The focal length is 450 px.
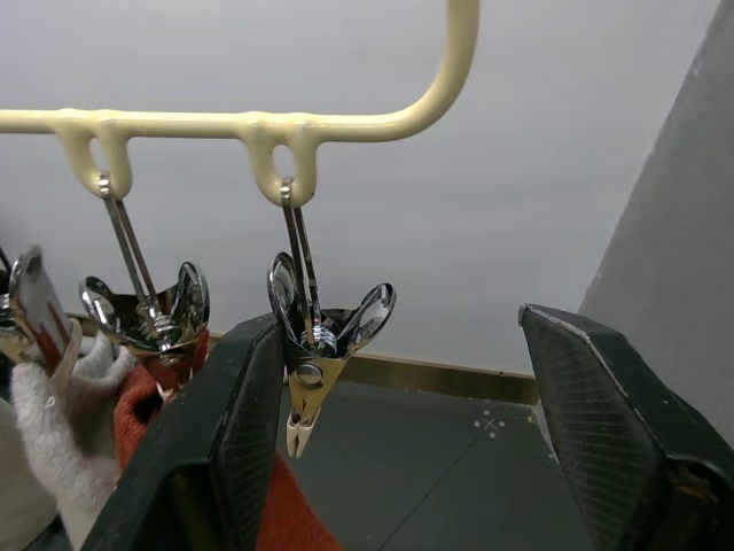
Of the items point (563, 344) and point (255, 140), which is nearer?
point (563, 344)

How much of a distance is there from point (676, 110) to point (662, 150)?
2.38 inches

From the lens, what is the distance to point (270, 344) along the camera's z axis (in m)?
0.089

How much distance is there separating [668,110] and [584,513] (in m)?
0.845

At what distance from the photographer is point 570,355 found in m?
0.081

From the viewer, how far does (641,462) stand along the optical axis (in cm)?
6.3

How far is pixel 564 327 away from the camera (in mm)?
86

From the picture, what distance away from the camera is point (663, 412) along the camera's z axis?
0.066 meters

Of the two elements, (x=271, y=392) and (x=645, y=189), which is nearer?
(x=271, y=392)

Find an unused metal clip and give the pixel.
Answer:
[315, 346]

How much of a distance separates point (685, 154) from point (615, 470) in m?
0.756

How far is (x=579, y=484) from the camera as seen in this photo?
0.253 ft

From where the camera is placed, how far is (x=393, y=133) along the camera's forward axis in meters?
0.113

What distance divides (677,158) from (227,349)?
79.1cm

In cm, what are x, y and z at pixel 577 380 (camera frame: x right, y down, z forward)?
(3.7, 1.9, 7.9)

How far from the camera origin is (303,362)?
0.112 m

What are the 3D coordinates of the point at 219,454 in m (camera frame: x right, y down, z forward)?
(-0.020, 0.025, 0.061)

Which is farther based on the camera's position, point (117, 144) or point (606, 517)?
point (117, 144)
